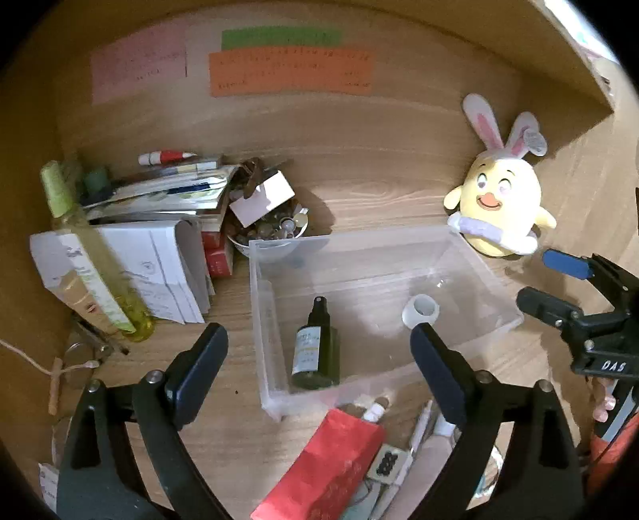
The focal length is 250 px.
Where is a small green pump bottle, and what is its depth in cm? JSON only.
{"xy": [316, 362], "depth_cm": 18.5}
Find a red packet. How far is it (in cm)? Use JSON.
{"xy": [340, 436], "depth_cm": 16.3}
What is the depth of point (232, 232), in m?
0.286
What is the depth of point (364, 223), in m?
0.420
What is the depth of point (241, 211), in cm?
27.0
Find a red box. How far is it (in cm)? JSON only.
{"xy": [220, 257], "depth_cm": 27.1}
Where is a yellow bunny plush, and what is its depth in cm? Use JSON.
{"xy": [498, 197], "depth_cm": 29.7}
